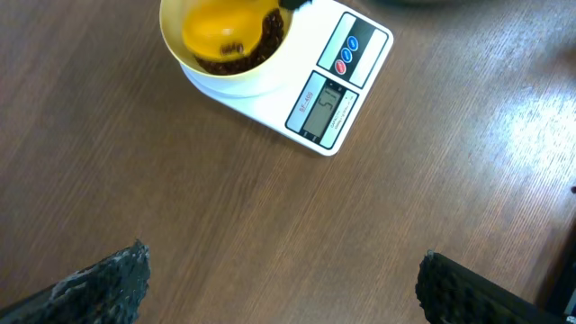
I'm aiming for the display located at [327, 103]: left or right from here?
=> right
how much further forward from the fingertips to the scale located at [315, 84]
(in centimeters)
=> 24.1
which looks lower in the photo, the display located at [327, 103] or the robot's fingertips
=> The robot's fingertips.
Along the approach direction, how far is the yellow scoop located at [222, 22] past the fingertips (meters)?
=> 0.207
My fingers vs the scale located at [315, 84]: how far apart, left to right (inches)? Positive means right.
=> 1.1
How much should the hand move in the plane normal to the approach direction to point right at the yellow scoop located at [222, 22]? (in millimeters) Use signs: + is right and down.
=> -57, -71
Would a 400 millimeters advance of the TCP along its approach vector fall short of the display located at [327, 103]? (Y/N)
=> N.
